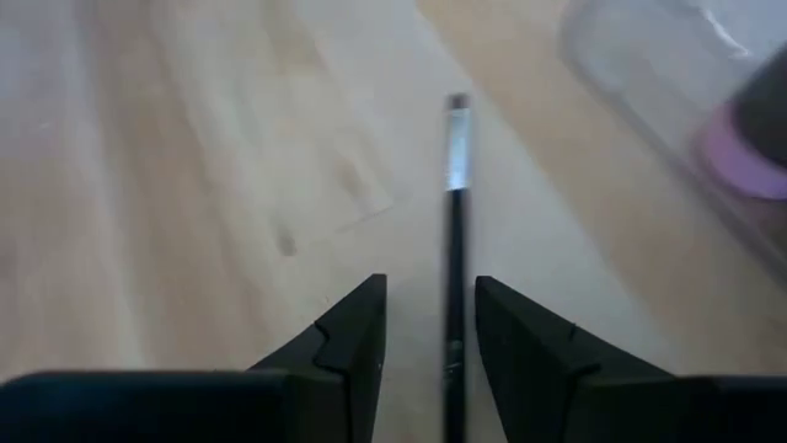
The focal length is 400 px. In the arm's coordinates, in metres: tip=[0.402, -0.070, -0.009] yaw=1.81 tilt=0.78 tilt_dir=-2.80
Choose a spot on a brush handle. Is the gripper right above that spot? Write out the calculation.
Brush handle: at (455, 234)
Going straight down, the gripper lands at: (432, 294)
Offset right in the image: about 0.007 m
Offset up in the image: about 0.018 m
Image right, in the arm's axes = (cos(yaw), sin(yaw)) = (cos(1.81), sin(1.81)) = (-0.237, 0.972)
Image up, in the arm's axes = (-sin(yaw), cos(yaw)) = (-0.972, -0.237)
Move = offset right * image right + offset up * image up = 0.007 * (-0.237, 0.972) + 0.018 * (-0.972, -0.237) = (-0.019, 0.003) m
Target = tip + move = (0.402, -0.070) + (-0.019, 0.003) = (0.383, -0.067) m
Length of the move = sqrt((-0.019)^2 + 0.003^2) = 0.019 m
Lined up (within 0.02 m)? 0.019 < 0.02, so yes
